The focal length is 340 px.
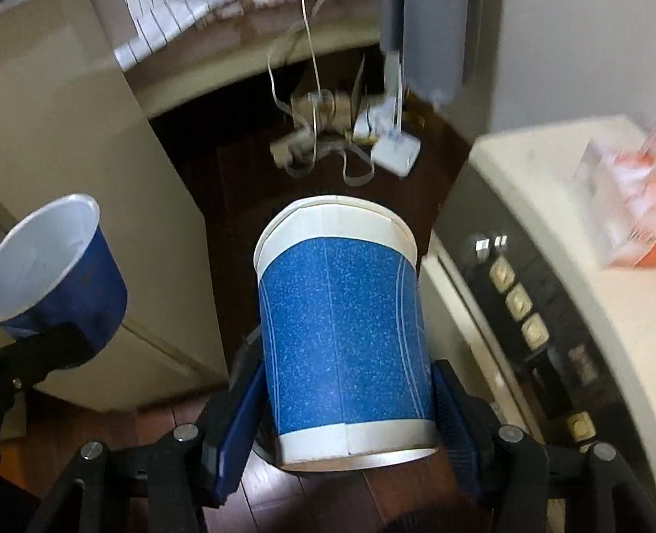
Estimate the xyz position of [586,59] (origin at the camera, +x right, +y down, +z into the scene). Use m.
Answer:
(0.417, -0.350, 0.354)

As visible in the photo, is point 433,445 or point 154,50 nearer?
point 433,445

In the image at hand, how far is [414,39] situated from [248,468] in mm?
907

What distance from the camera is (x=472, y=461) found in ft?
0.206

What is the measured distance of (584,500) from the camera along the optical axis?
0.146ft

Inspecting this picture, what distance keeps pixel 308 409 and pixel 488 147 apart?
0.308 m

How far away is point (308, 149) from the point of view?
0.982 metres

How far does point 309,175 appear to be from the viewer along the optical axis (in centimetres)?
95.9

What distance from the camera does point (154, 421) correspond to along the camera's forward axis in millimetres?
643

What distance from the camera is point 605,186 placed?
0.194 m

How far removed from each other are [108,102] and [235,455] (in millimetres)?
623

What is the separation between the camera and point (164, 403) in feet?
2.177

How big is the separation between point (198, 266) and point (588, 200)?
2.446 ft

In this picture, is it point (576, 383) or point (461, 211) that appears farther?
point (461, 211)

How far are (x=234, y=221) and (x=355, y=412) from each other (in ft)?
2.895

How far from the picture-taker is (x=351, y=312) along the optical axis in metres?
0.096

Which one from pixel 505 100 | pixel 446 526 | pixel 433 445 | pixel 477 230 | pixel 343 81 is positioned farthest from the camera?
pixel 343 81

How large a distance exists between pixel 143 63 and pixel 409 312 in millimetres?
957

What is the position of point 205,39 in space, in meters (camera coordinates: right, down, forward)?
(-0.332, -0.602, 0.708)

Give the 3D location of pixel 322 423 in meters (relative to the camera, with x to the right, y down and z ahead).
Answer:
(-0.002, 0.040, 0.080)

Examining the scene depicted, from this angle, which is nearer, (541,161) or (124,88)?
(541,161)

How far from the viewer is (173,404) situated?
66.2cm

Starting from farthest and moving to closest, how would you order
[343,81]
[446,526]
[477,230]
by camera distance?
[343,81]
[446,526]
[477,230]
